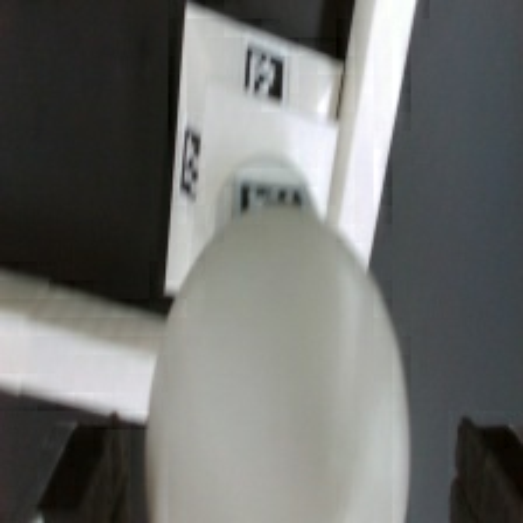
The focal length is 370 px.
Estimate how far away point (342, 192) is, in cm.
19.1
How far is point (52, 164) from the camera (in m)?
0.201
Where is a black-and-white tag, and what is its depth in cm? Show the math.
Pixel: (265, 68)
Edge pixels: (246, 72), (283, 72)
Span in the image = 283 − 246 = 37 px
Physical span ≈ 2.0 cm
Depth = focal length × physical span ÷ span in the image = 370 × 2.0 ÷ 37 = 20.0 cm
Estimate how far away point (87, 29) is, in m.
0.192
